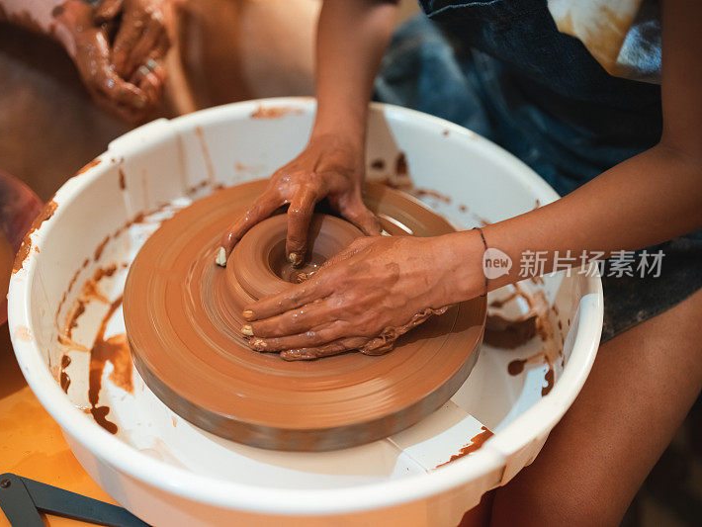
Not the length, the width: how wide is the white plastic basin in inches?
19 inches

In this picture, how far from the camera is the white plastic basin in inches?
28 inches

